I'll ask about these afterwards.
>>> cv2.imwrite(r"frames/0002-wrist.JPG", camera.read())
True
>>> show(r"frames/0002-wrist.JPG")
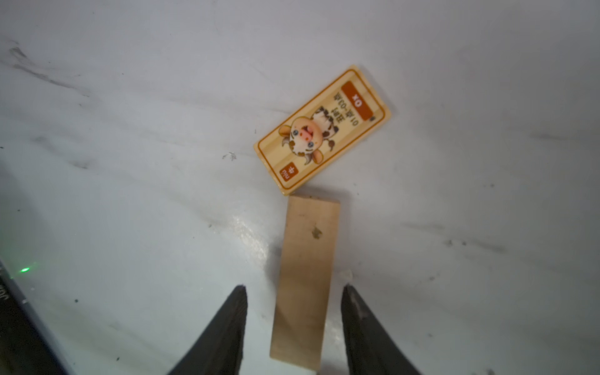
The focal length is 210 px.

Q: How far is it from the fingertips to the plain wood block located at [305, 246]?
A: 0.9 in
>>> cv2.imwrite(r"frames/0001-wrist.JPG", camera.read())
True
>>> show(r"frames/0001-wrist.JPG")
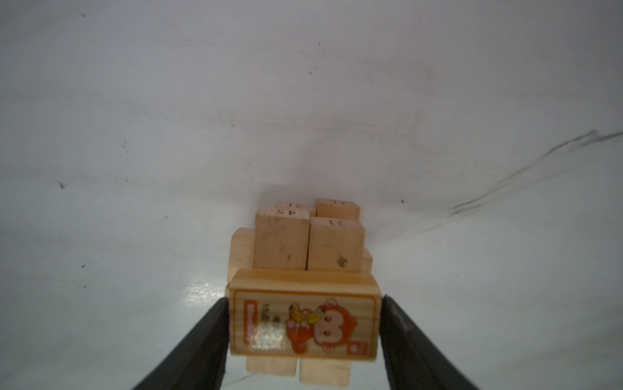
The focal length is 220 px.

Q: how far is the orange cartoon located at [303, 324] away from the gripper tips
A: 0.3 in
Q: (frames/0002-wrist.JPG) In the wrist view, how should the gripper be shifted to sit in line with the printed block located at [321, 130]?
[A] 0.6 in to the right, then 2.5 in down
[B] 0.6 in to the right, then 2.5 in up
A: B
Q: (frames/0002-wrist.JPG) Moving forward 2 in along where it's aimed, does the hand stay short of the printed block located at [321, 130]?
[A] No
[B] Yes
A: A
